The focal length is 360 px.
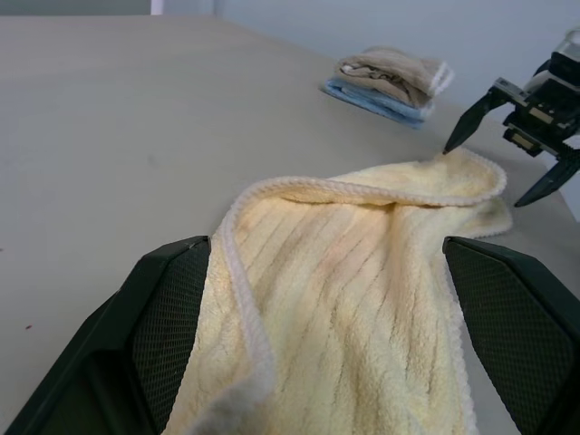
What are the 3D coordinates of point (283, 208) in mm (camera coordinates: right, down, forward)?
(-4, -7, 257)

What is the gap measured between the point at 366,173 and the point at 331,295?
15.5 cm

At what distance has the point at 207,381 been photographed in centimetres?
14.4

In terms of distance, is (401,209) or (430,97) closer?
(401,209)

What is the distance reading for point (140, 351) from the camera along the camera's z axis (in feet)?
0.203

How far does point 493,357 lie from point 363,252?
0.157 meters

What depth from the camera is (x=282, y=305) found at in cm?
18.5

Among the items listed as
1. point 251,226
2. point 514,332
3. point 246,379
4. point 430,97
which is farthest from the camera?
point 430,97

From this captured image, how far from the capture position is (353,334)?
0.572 ft

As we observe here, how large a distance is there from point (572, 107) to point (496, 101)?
5.7 centimetres

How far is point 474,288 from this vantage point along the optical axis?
0.288ft

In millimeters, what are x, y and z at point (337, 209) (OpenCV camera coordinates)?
(36, -7, 269)

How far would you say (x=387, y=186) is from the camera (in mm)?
307

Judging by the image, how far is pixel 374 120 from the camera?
492 millimetres

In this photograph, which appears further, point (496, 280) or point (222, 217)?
point (222, 217)

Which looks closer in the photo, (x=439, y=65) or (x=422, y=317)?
(x=422, y=317)

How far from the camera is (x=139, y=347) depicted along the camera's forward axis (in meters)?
0.061

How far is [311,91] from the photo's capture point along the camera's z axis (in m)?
0.517

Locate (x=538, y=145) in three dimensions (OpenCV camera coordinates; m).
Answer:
(0.220, -0.065, 0.311)

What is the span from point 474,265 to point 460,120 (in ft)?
0.932

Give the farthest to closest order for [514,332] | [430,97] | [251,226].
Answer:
1. [430,97]
2. [251,226]
3. [514,332]

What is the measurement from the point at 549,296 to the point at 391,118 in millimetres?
480

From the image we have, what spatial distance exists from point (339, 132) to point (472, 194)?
6.83 inches
